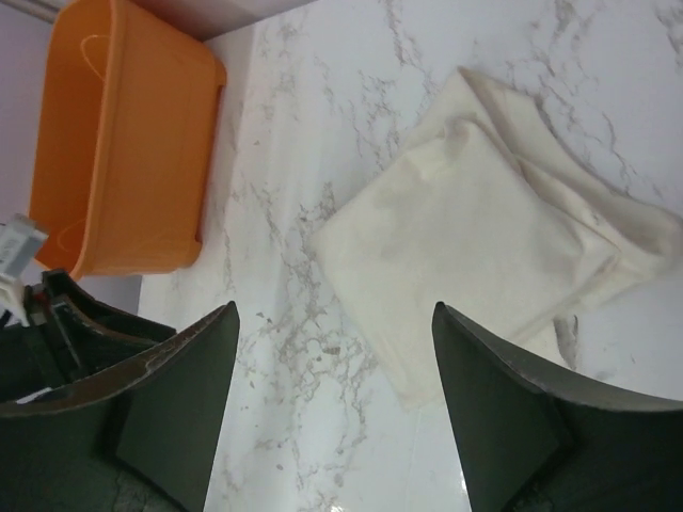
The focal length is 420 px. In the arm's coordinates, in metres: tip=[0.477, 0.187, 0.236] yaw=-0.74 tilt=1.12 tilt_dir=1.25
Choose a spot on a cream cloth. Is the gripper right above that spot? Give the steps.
Cream cloth: at (485, 221)
Spot straight below the gripper: (516, 306)
Offset right in the image ~ -0.020 m
Offset up in the image ~ 0.067 m
Image right, in the arm's axes = (cos(yaw), sin(yaw)) = (cos(-0.74), sin(-0.74)) = (0.738, -0.674)
Image up, in the arm's axes = (-sin(yaw), cos(yaw)) = (0.674, 0.738)
Move = offset right * image right + offset up * image up = -0.020 * (0.738, -0.674) + 0.067 * (0.674, 0.738) = (0.030, 0.063) m
Goal = tip + move = (0.477, 0.187) + (0.030, 0.063) = (0.507, 0.250) m
Distance to move = sqrt(0.030**2 + 0.063**2) = 0.070 m
Lined up (within 0.02 m)? 0.070 >= 0.02, so no
